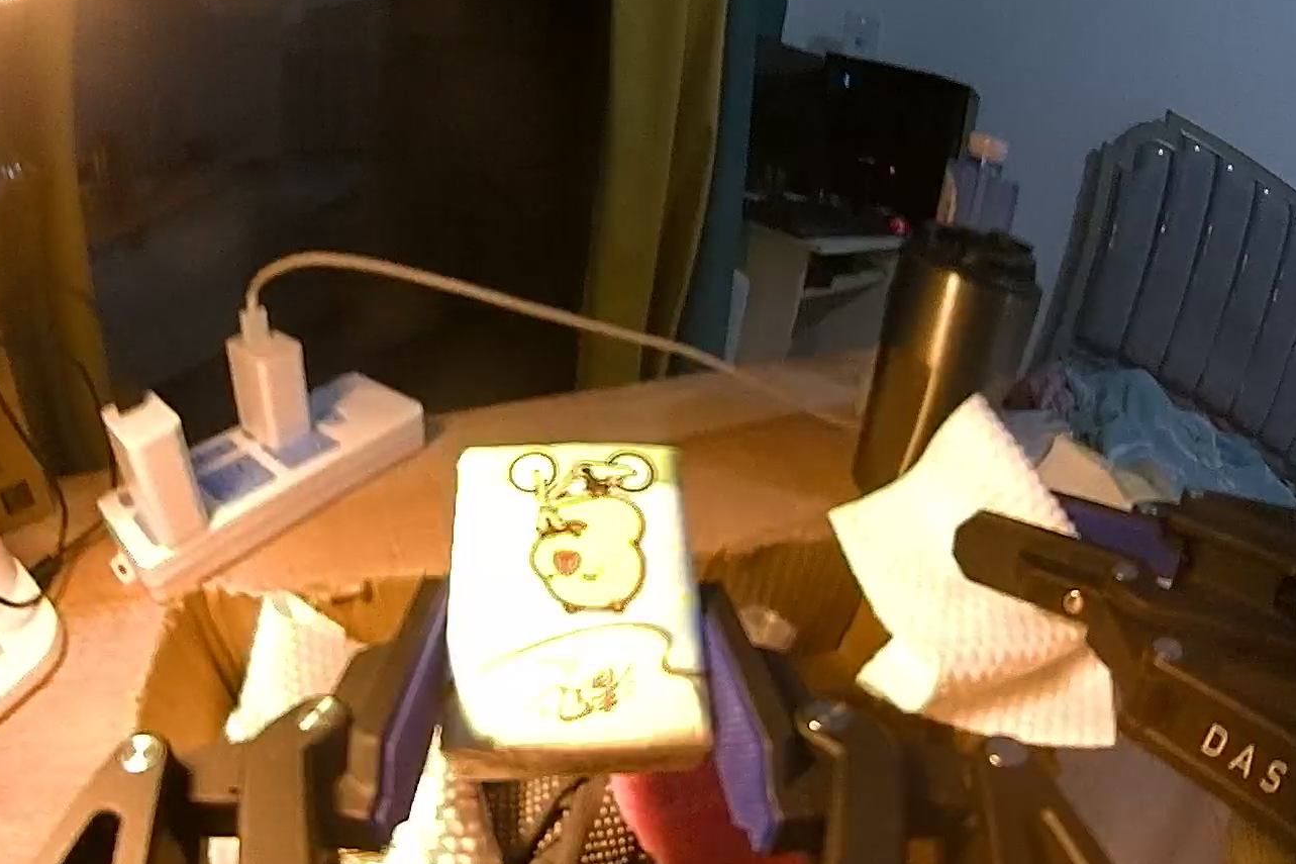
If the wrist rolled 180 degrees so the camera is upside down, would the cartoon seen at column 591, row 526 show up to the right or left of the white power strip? Left.
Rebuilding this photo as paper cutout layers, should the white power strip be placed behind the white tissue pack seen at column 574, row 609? Yes.
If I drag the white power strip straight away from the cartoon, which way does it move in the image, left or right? Left.
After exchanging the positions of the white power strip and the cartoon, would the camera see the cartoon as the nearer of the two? No.
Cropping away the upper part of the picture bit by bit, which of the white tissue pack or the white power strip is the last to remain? The white tissue pack.
